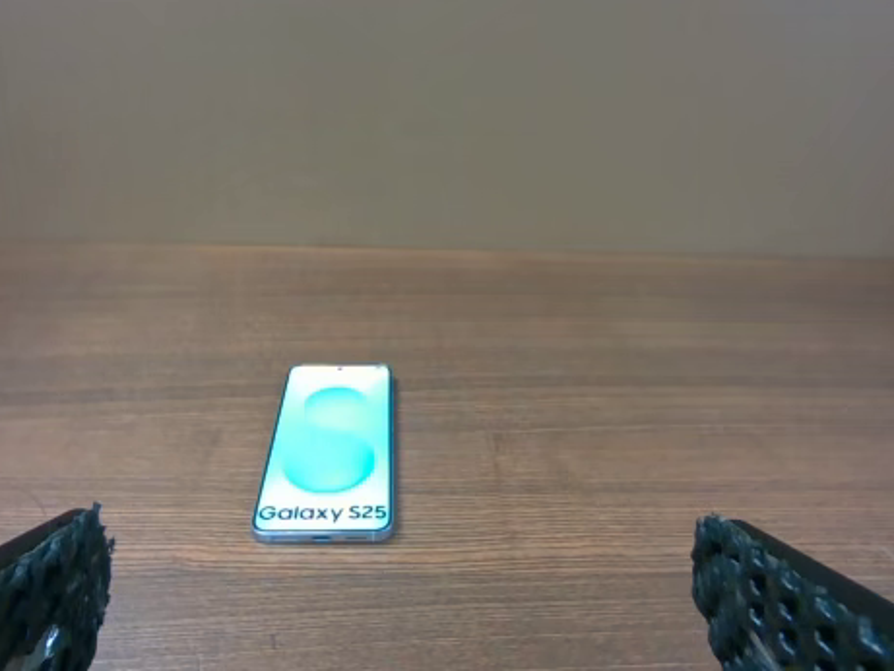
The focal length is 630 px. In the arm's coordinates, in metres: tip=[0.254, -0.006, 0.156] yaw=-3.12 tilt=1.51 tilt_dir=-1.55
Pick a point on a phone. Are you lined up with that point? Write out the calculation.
Phone: at (328, 476)
Where the gripper would land if it went straight down: below the image
Offset right in the image ≈ -0.039 m
Offset up in the image ≈ 0.186 m
Image right, in the arm's axes = (cos(yaw), sin(yaw)) = (cos(-3.12), sin(-3.12)) = (-1.000, -0.022)
Image up, in the arm's axes = (-sin(yaw), cos(yaw)) = (0.022, -1.000)
Move = offset right · image right + offset up · image up = -0.039 · (-1.000, -0.022) + 0.186 · (0.022, -1.000) = (0.043, -0.185) m
Target = tip + move = (0.254, -0.006) + (0.043, -0.185) = (0.297, -0.191) m
Length of the move = √(0.043² + (-0.185)²) = 0.190 m
Lined up (within 0.02 m)? 0.190 ≥ 0.02, so no
